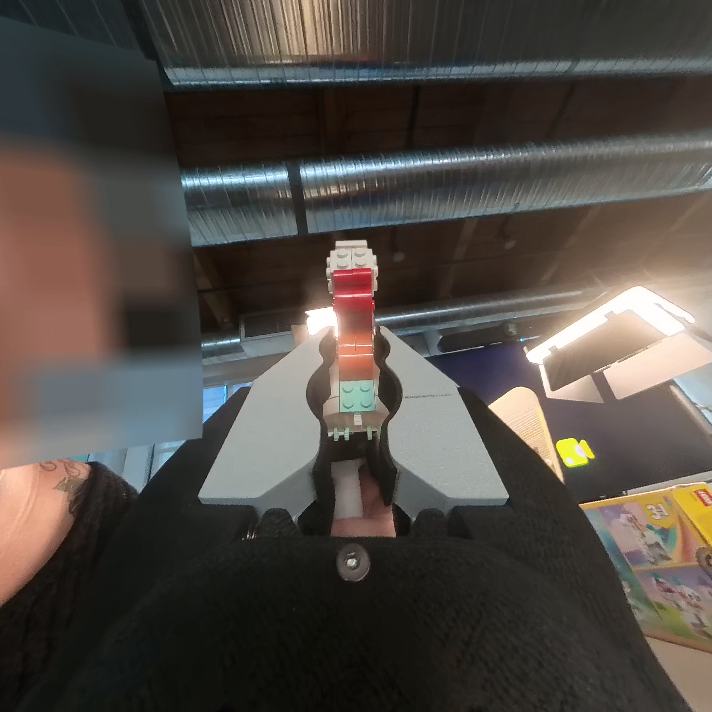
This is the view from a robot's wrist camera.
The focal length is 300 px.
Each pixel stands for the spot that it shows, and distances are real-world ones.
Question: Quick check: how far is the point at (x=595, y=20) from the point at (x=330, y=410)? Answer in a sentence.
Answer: The real-world distance between the point at (x=595, y=20) and the point at (x=330, y=410) is approximately 2.426m.

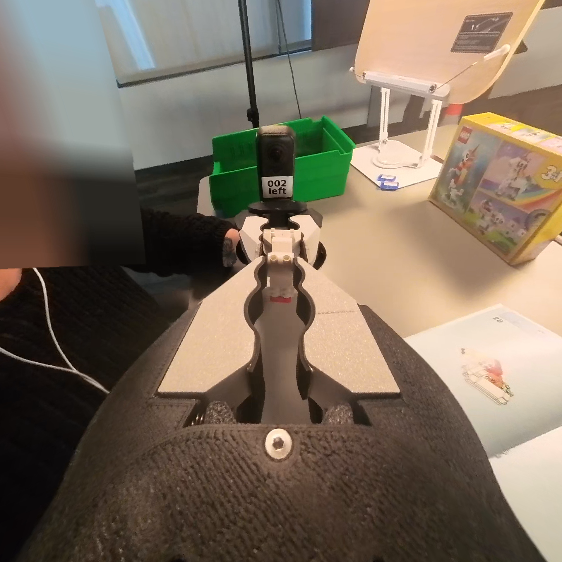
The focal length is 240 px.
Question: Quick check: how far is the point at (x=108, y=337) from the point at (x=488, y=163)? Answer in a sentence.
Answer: The real-world distance between the point at (x=108, y=337) and the point at (x=488, y=163) is approximately 0.542m.

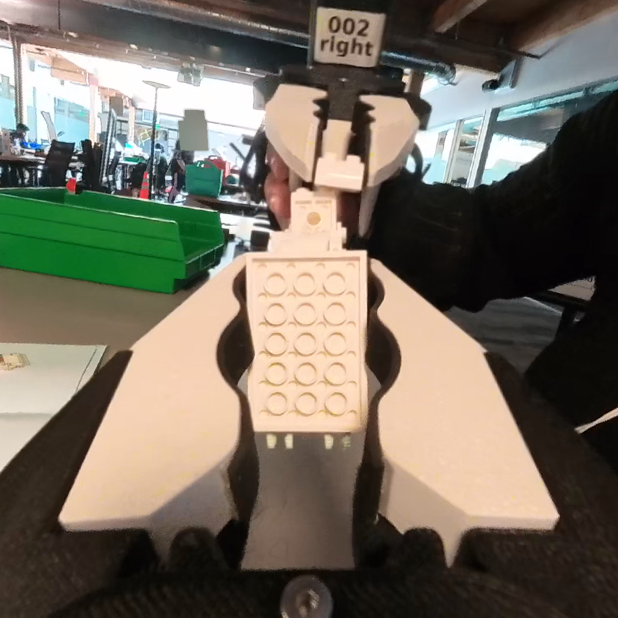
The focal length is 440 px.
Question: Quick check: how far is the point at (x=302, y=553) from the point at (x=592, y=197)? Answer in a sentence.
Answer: The real-world distance between the point at (x=302, y=553) and the point at (x=592, y=197) is approximately 0.345m.

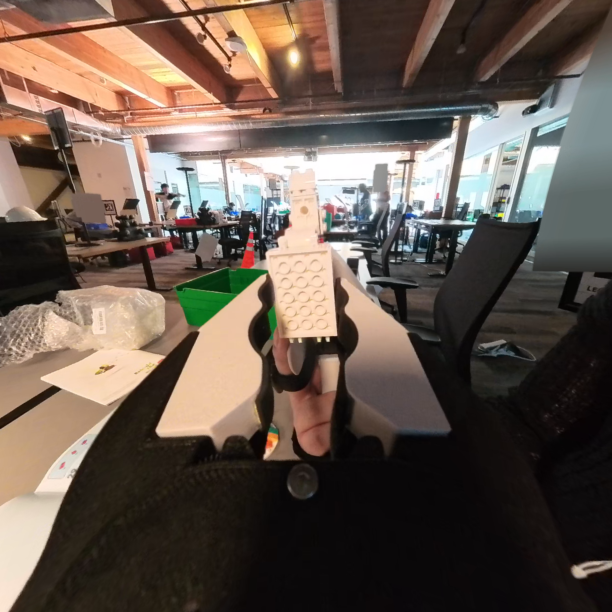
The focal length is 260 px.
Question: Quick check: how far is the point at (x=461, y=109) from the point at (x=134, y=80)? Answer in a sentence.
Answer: The real-world distance between the point at (x=461, y=109) and the point at (x=134, y=80) is approximately 5.973m.

